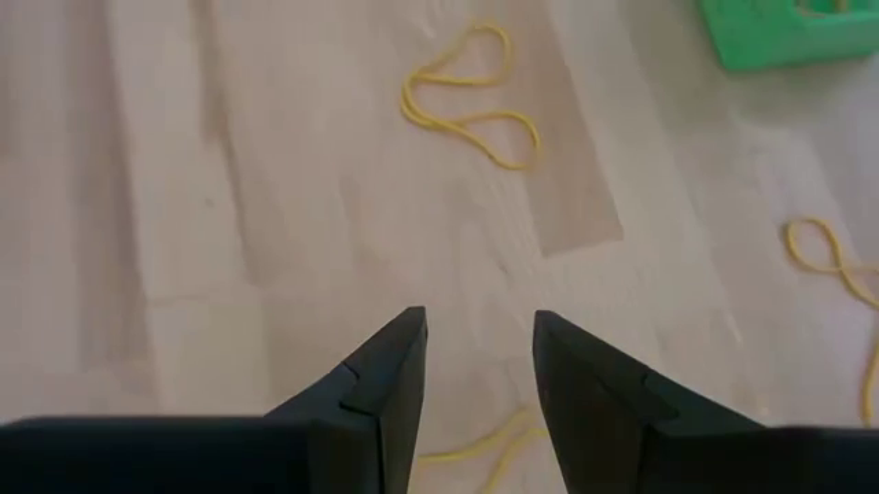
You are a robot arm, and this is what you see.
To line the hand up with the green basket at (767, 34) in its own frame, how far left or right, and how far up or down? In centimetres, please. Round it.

right 16 centimetres / up 8 centimetres

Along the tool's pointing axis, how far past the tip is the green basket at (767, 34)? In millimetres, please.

about 163 millimetres

